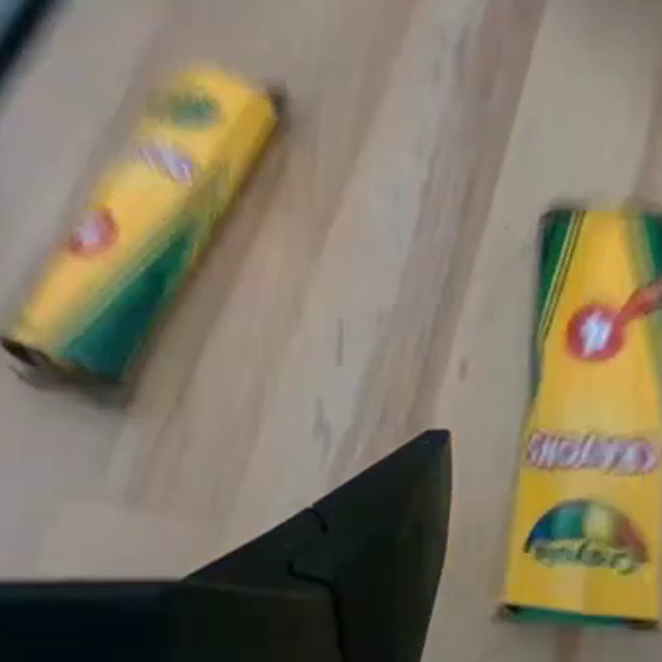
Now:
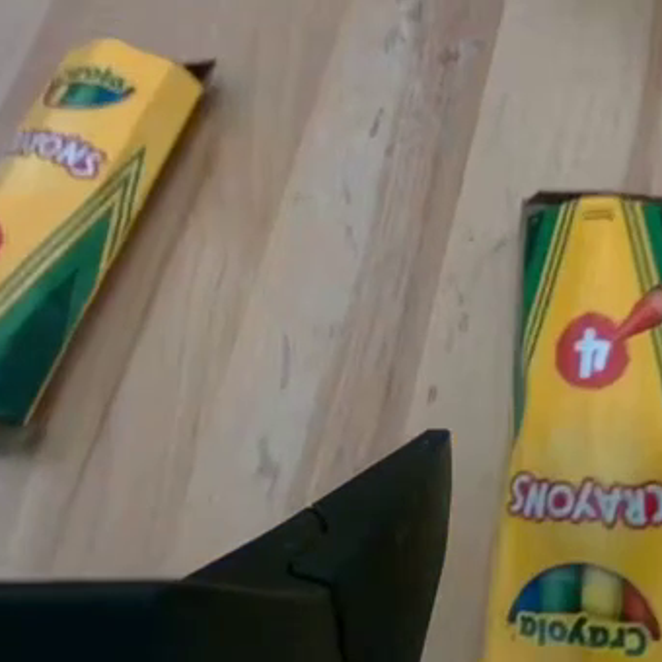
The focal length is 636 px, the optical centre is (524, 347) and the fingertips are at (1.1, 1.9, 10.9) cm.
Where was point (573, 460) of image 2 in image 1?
[578, 420]
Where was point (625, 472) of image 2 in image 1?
[622, 429]
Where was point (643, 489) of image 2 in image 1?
[636, 442]
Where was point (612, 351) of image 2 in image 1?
[611, 334]
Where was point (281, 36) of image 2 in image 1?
[342, 73]
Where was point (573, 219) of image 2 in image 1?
[581, 228]
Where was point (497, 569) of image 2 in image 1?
[516, 508]
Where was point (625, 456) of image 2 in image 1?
[622, 417]
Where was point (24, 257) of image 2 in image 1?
[130, 247]
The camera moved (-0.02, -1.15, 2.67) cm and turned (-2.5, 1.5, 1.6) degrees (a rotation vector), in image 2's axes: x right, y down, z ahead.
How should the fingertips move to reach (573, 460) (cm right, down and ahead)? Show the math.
In image 1: (578, 420)
Lens distortion: small
With the camera's turn undone = (578, 420) rotated by (2.5, -1.5, -1.6) degrees = (563, 391)
Shift in y = 391 - 460 = -69 px
Pixels from centre = 391 - 347 = 44 px
Depth = (focal length × move down - pixels from centre × move ahead) / shift = (636 × (-1.15) - 44 × 2.67) / (-69) = (-731.4 - 117.48) / (-69) = -848.88 / (-69) = 12.3 cm
Right of the camera = (x - centre x) × depth / focal length = (573 - 524) × 12.3 / 636 = 0.9 cm
Down from the camera = (y - centre y) × depth / focal length = (460 - 347) × 12.3 / 636 = 2.2 cm
Offset = (right, down, depth) - fingertips = (0.9, 2.2, 12.3) - (1.1, 1.9, 10.9) = (-0.2, 0.3, 1.4) cm
Would closing now pinch that exact spot? maybe
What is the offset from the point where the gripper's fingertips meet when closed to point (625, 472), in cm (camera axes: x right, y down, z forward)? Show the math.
In image 1: (622, 429)
Lens distortion: small
With the camera's turn undone = (622, 429) rotated by (2.5, -1.5, -1.6) degrees = (606, 398)
Shift in y = 398 - 472 = -74 px
Pixels from centre = 398 - 347 = 51 px
Depth = (focal length × move down - pixels from centre × move ahead) / shift = (636 × (-1.15) - 51 × 2.67) / (-74) = (-731.4 - 136.17) / (-74) = -867.57 / (-74) = 11.7 cm
Right of the camera = (x - centre x) × depth / focal length = (625 - 524) × 11.7 / 636 = 1.9 cm
Down from the camera = (y - centre y) × depth / focal length = (472 - 347) × 11.7 / 636 = 2.3 cm
Offset = (right, down, depth) - fingertips = (1.9, 2.3, 11.7) - (1.1, 1.9, 10.9) = (0.8, 0.4, 0.8) cm
Would closing now pinch that exact spot? maybe
